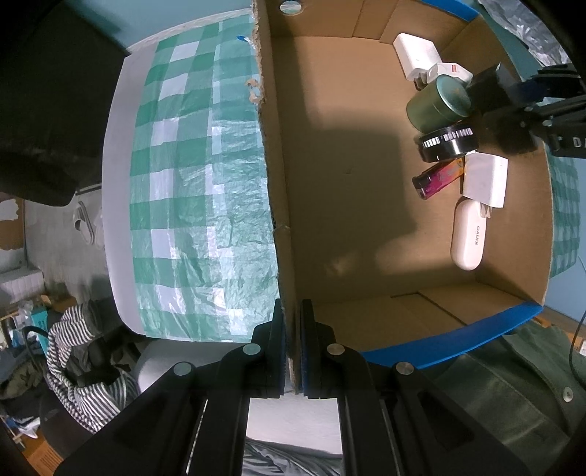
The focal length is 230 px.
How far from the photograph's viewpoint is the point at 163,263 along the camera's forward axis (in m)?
0.21

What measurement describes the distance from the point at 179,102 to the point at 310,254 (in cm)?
21.6

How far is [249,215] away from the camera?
0.657ft

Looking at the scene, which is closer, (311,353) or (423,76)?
(311,353)

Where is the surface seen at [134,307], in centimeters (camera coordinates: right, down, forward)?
(-18.7, 7.3, 21.4)

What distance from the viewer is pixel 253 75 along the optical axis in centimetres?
18.1

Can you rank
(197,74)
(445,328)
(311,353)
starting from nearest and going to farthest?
1. (311,353)
2. (445,328)
3. (197,74)

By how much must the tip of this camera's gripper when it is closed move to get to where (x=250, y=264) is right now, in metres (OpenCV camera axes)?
(-0.037, -0.019, 0.075)

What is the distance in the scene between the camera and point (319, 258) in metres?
0.20

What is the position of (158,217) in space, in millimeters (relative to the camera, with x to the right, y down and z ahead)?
(-136, -30, 201)

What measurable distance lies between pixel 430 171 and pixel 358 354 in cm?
19.3

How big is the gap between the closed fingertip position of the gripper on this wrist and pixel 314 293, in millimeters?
80

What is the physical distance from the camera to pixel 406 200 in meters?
0.20

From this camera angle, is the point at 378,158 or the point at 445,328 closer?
the point at 445,328

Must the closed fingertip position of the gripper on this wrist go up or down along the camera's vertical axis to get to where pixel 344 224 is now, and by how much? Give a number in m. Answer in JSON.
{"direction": "up", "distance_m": 0.055}

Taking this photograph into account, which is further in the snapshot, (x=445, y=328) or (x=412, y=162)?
(x=412, y=162)

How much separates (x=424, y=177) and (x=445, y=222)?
56 mm

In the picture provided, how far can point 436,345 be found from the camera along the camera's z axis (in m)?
0.11

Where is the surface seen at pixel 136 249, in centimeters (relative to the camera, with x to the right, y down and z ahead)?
(-17.1, 0.3, 20.5)

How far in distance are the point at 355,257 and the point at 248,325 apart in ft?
0.41

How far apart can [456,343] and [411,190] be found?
14.9 cm

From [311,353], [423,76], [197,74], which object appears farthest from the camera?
[197,74]

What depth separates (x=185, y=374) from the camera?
6.2cm

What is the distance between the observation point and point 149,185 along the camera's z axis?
7.74 inches

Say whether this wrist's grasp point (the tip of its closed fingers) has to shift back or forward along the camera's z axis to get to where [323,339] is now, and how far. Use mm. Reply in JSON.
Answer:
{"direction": "back", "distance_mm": 40}

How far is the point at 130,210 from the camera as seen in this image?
7.87 inches

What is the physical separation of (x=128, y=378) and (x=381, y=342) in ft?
3.09
